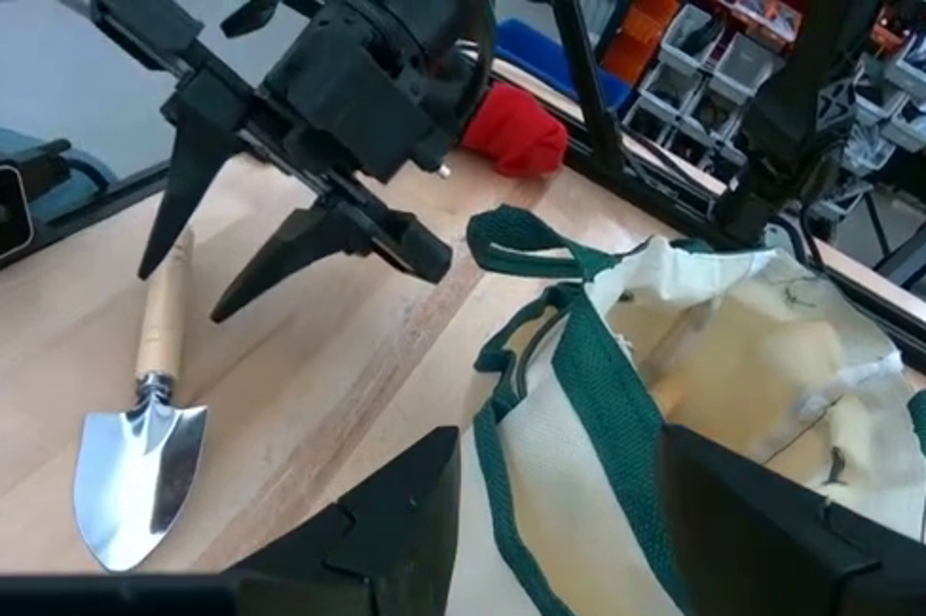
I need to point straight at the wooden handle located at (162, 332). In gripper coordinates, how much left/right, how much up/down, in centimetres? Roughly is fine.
left by 16 cm, down by 4 cm

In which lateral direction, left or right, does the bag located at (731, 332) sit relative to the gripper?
right

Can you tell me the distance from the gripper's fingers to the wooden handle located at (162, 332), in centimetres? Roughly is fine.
24 cm

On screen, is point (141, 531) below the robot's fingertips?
yes

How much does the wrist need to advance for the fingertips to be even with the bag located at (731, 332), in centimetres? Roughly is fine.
17 cm

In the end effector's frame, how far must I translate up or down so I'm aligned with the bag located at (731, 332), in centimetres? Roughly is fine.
down by 4 cm

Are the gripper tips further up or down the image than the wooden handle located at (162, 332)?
down

